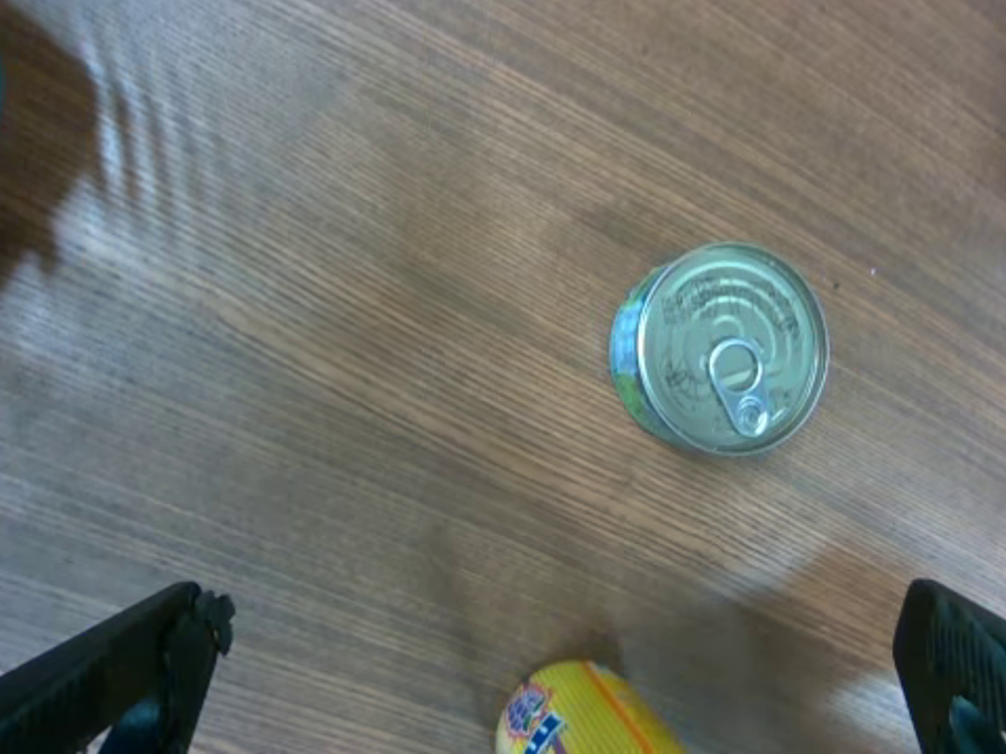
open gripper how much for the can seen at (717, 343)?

Around 3.2 inches across.

